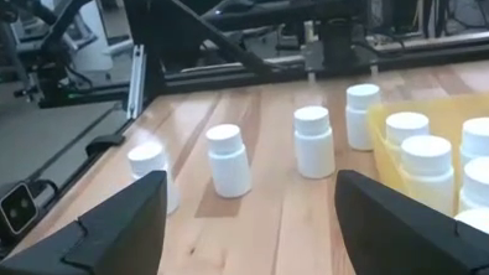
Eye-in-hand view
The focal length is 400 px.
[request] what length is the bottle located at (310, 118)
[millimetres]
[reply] approx. 76 mm
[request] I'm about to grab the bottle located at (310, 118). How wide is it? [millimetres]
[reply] approx. 38 mm
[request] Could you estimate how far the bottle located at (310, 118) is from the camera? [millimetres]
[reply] approx. 410 mm
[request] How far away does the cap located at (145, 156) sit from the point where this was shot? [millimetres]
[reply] approx. 396 mm
